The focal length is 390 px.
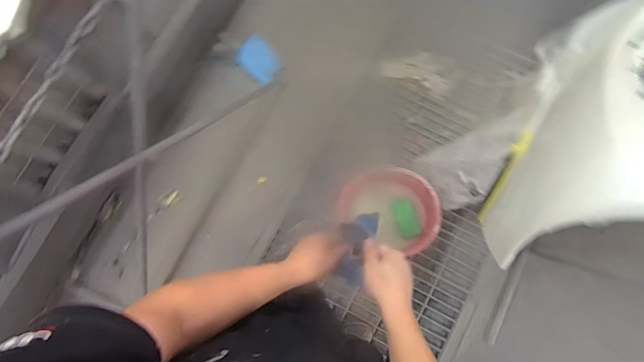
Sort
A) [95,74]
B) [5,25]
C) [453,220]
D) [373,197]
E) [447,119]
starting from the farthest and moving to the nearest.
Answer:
[447,119], [453,220], [373,197], [95,74], [5,25]

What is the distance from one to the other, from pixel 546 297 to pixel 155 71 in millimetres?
1711

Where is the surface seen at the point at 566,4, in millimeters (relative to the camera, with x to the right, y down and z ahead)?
(774, -556, 1239)

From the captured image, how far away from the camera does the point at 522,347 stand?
55.64 inches

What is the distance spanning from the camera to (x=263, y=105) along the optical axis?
1.634m

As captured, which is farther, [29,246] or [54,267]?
[54,267]

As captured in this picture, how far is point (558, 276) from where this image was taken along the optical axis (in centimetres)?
142.1

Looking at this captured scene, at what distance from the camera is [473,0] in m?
1.472

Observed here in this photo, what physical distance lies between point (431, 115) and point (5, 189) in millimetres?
1504

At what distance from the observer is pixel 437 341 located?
4.786 feet

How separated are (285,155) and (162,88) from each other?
0.561m

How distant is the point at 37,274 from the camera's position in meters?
1.453

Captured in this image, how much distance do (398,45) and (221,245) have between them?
1.153 metres

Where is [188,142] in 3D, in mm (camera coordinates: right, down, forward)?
(-557, -161, 1643)

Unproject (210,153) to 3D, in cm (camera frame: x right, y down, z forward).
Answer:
(-46.6, -11.4, 164.7)

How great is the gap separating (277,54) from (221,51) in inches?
10.18

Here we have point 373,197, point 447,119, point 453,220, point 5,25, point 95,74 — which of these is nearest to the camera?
point 5,25

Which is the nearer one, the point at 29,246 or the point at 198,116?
the point at 29,246

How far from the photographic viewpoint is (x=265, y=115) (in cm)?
163.1

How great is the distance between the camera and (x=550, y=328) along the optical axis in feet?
4.631

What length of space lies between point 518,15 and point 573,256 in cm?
89.5

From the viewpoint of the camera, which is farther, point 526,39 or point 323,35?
point 323,35

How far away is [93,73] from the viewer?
1.174 metres
